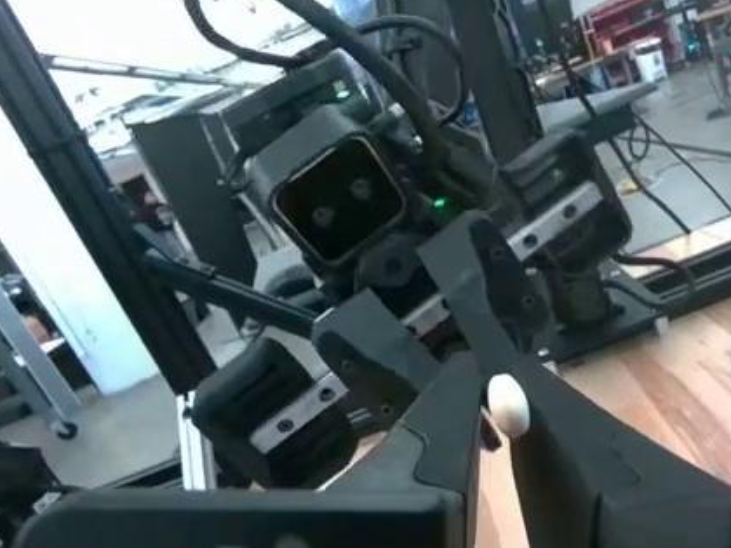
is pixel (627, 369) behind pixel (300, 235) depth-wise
Yes.

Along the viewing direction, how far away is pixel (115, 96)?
About 428.7 centimeters.

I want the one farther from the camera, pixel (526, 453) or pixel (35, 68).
Pixel (35, 68).

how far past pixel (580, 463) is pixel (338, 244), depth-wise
About 15.4 centimeters.

